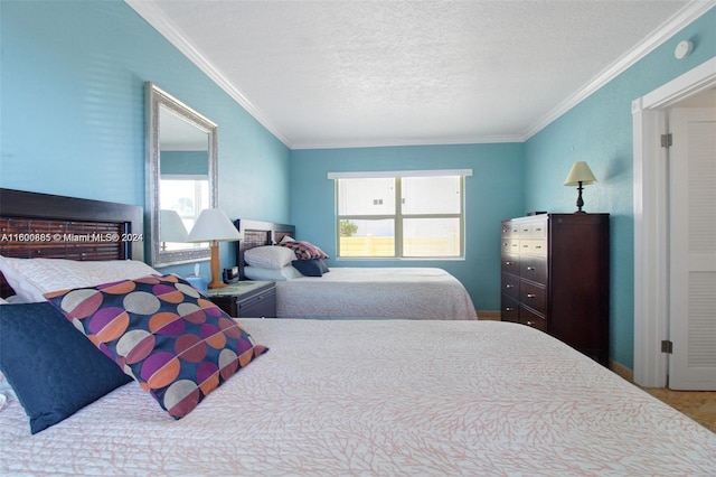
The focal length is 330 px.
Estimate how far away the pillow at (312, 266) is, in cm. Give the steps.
Endpoints: (293, 267), (328, 267)
Real size ≈ 36.4 cm
Apparent size = 328 - 293 = 35 px
Depth = focal length * real size / apparent size = 330 * 36.4 / 35 = 343.2 cm
